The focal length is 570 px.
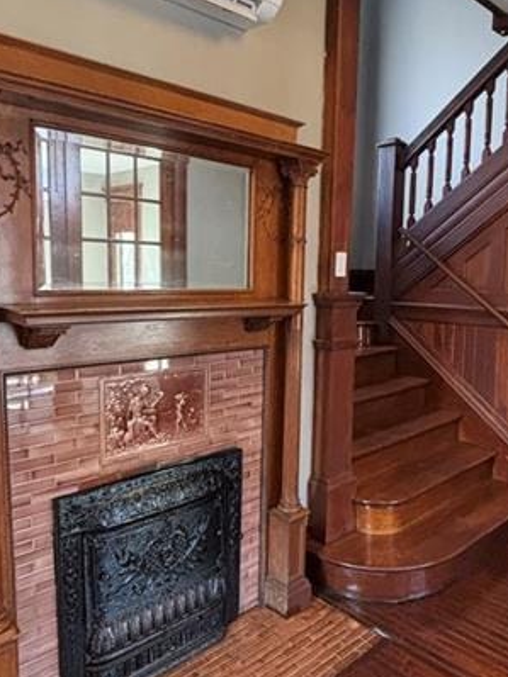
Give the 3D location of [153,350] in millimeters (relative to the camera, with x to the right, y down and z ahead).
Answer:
(-327, 40, 1919)

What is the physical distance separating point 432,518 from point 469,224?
69.1 inches

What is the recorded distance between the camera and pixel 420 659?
6.80 feet

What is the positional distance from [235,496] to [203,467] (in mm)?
221

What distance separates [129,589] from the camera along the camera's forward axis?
1.94 metres

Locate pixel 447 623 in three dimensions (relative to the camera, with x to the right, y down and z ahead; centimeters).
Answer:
(79, 116, 228)

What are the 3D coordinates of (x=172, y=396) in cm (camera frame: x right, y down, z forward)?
(-28, 20, 201)

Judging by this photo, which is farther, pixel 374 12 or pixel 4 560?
pixel 374 12

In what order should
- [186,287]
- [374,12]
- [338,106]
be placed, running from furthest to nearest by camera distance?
[374,12]
[338,106]
[186,287]

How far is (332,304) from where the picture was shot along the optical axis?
243 cm

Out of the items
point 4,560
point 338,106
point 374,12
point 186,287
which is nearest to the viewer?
point 4,560

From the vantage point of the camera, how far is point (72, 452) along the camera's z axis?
1.78 meters

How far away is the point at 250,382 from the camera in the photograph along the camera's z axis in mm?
2260

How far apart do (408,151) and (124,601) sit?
3330 mm

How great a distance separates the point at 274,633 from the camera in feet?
7.31

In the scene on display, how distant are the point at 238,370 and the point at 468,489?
5.53 ft

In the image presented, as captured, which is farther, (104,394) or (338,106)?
(338,106)

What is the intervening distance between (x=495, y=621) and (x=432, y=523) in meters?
0.56

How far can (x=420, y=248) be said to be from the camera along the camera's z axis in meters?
3.65

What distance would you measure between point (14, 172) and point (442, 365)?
281 cm

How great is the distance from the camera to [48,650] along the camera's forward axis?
1799 millimetres

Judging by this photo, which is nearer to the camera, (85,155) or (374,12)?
(85,155)

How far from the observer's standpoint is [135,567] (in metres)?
1.94
